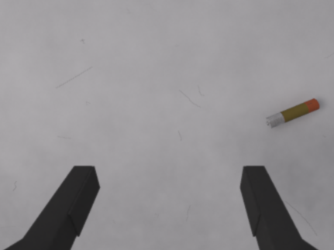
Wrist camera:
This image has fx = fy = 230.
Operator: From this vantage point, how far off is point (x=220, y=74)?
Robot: About 7.9 inches.
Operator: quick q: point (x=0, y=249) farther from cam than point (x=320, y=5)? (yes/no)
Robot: Yes.
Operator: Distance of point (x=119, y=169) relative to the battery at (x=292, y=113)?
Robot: About 6.5 inches.
